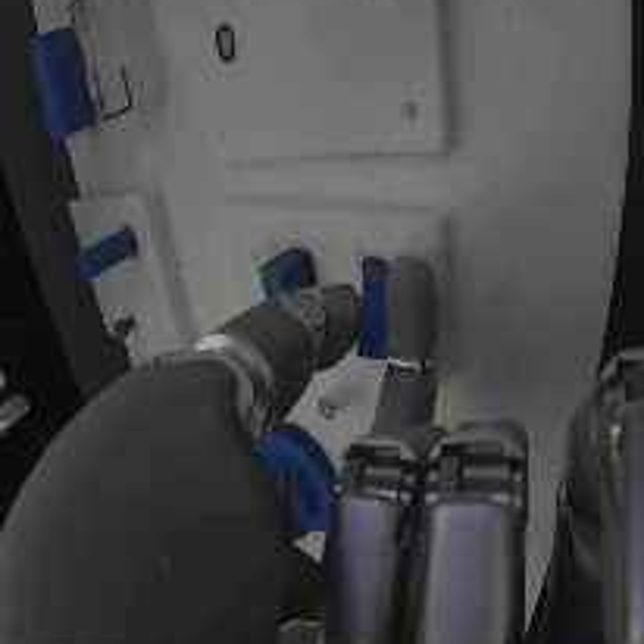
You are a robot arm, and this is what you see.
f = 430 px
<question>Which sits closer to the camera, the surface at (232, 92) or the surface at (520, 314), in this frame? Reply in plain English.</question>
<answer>The surface at (520, 314), by the look of it.</answer>
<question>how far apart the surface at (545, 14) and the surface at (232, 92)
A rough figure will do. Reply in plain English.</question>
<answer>5 in</answer>
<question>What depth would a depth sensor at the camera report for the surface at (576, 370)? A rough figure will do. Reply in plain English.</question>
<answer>Around 5 in.</answer>
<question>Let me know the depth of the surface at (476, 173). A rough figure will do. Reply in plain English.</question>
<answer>5 in from the camera.</answer>
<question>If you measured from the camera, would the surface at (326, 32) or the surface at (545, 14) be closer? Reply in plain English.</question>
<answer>Should be the surface at (545, 14).</answer>
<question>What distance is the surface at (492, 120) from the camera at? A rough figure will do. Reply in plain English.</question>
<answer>The depth is 4 in.</answer>
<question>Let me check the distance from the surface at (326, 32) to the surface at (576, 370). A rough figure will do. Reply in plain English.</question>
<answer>5 in or so.</answer>
